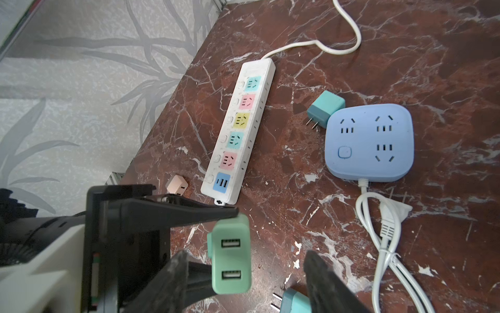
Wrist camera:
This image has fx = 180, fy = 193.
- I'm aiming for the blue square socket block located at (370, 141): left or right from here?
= right
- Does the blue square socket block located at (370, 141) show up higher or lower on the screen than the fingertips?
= higher
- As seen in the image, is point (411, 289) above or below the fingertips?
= below
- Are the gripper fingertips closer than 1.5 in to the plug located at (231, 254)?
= yes
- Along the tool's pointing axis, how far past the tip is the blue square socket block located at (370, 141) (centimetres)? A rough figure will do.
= 16
